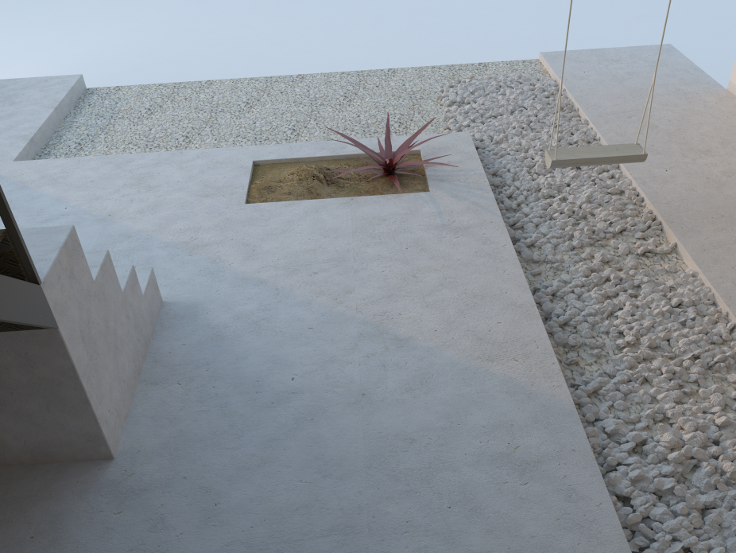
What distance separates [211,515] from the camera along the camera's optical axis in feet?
7.14

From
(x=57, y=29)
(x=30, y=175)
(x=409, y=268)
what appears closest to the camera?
(x=409, y=268)

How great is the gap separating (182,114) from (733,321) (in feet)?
13.2

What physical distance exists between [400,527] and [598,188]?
257 cm

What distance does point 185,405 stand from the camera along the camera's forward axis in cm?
260

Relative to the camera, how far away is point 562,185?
4.07m

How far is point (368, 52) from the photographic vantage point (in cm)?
847

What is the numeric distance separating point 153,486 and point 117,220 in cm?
193

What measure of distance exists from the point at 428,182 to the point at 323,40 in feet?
18.1

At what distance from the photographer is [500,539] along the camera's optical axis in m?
2.05

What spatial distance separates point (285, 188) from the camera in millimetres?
4004

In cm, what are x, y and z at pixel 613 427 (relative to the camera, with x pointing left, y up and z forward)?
(-89, -54, 247)

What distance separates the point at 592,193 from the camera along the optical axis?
3970mm

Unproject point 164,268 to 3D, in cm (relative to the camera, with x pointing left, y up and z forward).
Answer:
(97, 4, 340)

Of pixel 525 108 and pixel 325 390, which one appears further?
pixel 525 108

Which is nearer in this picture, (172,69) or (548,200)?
(548,200)

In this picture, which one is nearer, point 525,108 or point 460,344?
point 460,344

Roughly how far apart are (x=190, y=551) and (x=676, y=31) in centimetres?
851

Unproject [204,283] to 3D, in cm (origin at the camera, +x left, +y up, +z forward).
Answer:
(76, -4, 328)

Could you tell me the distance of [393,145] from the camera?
4441 mm

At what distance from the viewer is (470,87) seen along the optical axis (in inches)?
214

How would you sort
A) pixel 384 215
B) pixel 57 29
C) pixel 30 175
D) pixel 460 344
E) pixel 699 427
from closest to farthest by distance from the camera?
pixel 699 427 → pixel 460 344 → pixel 384 215 → pixel 30 175 → pixel 57 29

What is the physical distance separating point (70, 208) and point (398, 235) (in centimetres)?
186
